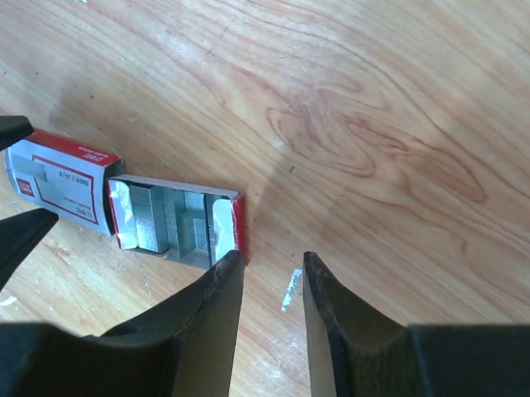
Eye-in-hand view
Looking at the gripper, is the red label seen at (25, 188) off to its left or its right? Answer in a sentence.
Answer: With respect to the fingers, the red label seen at (25, 188) is located on the left.
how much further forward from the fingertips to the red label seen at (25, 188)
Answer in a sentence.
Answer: Counting only the direction the gripper points, the red label seen at (25, 188) is ahead of the jaw tips by 0.058 m.
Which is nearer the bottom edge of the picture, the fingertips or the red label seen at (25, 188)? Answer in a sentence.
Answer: The fingertips are nearer the bottom of the picture than the red label seen at (25, 188).
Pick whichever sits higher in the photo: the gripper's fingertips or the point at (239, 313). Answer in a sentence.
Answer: The gripper's fingertips are higher in the photo.
